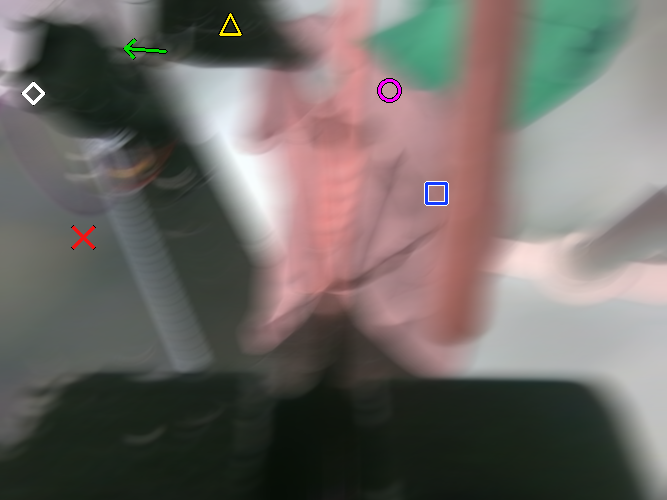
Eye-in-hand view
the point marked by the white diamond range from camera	347 millimetres.
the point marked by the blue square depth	328 millimetres.
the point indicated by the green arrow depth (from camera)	516 millimetres.
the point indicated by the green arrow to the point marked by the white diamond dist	210 millimetres.
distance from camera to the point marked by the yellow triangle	251 millimetres.
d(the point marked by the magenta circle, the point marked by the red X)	420 millimetres.
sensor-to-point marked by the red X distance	500 millimetres.
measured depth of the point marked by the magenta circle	294 millimetres.
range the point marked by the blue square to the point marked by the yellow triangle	190 millimetres.
